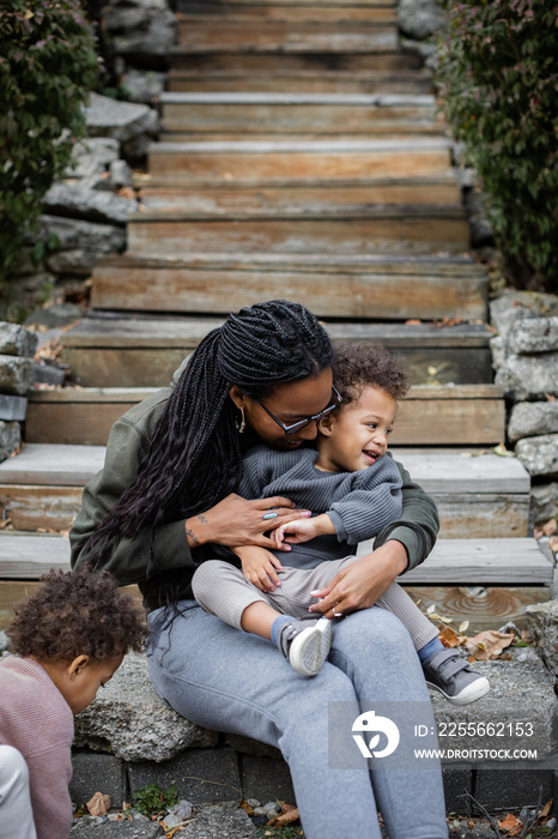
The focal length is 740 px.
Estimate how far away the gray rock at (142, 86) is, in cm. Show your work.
Edge pixels: (119, 86), (164, 86)
Real size ≈ 35.6 cm
Size in the image = 164 − 119 = 45 px
Depth = focal length × real size / size in the image = 740 × 35.6 / 45 = 585.4 cm
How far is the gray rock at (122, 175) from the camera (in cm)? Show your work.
Edge pixels: (119, 159), (119, 187)
Real size ≈ 19.6 cm
Size in the image = 187 − 159 = 28 px
Depth = focal length × real size / size in the image = 740 × 19.6 / 28 = 518.0 cm
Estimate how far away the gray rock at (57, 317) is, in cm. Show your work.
Edge pixels: (23, 323), (83, 309)
Real size ≈ 36.8 cm
Size in the image = √((83 − 23)² + (323 − 309)²) = 62 px
Depth = focal length × real size / size in the image = 740 × 36.8 / 62 = 439.2 cm
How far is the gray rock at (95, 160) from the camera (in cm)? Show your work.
Edge pixels: (71, 157), (119, 157)
Real size ≈ 33.1 cm
Size in the image = 119 − 71 = 48 px
Depth = focal length × real size / size in the image = 740 × 33.1 / 48 = 510.3 cm
